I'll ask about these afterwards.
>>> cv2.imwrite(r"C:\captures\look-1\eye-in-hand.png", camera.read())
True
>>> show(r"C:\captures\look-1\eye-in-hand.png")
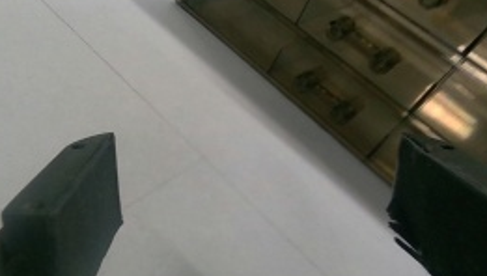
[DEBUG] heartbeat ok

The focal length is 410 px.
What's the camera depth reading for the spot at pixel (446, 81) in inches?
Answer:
roughly 7.0 inches
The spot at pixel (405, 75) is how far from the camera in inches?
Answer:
roughly 7.3 inches
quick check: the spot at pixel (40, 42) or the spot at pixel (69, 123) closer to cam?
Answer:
the spot at pixel (69, 123)
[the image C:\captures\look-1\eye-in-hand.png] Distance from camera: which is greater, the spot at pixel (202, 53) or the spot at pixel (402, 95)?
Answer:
the spot at pixel (202, 53)
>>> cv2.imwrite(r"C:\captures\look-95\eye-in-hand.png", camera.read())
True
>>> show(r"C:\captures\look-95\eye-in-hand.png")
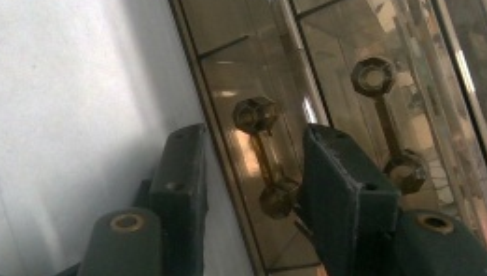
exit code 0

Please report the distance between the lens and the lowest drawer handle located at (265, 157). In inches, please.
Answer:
roughly 4.8 inches
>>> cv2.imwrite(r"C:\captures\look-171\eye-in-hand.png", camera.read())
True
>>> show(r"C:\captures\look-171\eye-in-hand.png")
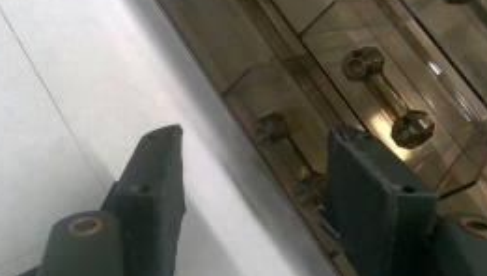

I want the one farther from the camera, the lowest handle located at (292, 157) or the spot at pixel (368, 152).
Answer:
the lowest handle located at (292, 157)
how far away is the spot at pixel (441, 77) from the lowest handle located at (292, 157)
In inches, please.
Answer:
roughly 2.2 inches
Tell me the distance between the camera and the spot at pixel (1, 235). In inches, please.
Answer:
roughly 3.6 inches
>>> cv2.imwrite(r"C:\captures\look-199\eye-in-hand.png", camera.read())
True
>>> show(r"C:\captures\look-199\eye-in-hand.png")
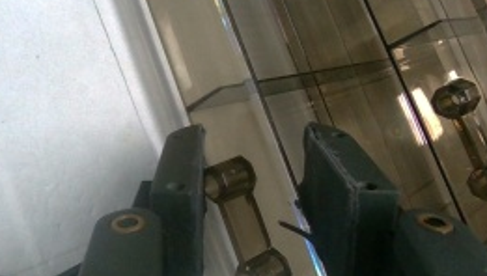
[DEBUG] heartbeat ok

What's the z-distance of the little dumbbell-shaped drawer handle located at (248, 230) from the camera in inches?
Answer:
roughly 3.6 inches
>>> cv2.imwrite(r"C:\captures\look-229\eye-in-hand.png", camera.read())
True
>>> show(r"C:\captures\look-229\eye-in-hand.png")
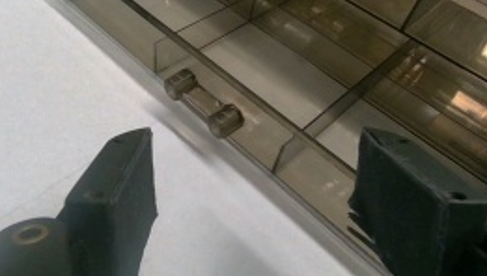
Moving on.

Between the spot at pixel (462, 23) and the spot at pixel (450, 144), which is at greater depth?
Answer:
the spot at pixel (450, 144)
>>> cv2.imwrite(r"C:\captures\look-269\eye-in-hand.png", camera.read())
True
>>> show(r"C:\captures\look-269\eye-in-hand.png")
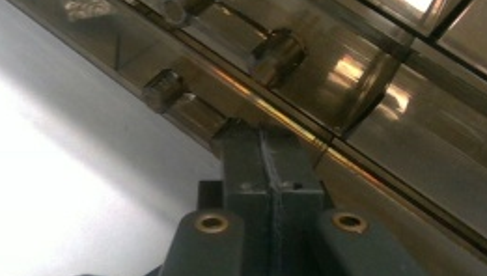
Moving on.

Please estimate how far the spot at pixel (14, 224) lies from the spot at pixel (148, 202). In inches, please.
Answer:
roughly 1.4 inches
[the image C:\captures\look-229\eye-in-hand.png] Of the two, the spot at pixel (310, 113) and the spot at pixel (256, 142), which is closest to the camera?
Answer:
the spot at pixel (256, 142)
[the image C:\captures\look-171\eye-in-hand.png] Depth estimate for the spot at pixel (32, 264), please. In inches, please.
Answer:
roughly 3.7 inches
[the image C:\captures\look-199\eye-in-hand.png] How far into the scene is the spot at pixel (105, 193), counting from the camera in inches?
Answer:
roughly 4.0 inches
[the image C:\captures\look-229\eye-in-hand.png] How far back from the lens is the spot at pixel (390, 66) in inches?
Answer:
roughly 7.3 inches
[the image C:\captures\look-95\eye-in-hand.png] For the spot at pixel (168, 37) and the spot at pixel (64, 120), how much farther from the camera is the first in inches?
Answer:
roughly 1.7 inches
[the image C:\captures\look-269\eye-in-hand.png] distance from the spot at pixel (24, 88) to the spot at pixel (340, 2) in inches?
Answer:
roughly 4.0 inches
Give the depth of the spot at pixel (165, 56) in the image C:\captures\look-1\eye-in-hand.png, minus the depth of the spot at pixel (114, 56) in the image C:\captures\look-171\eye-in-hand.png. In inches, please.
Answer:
3.0 inches
